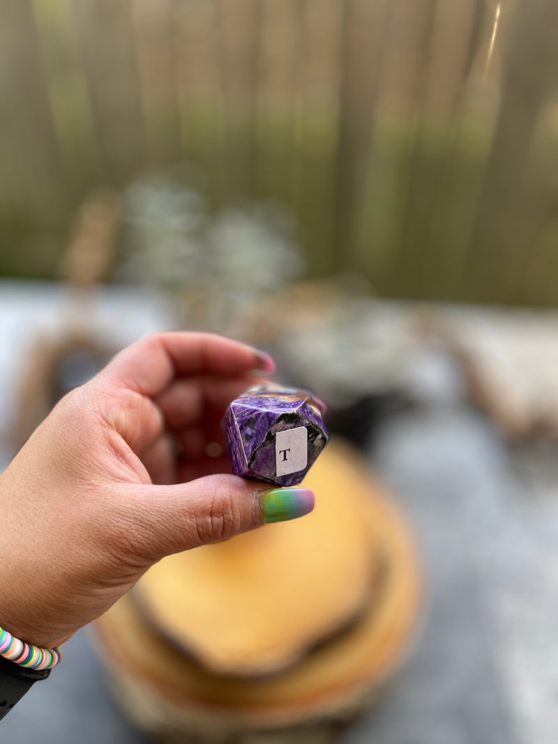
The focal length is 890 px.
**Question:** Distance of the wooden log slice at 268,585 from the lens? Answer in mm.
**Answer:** 812 millimeters.

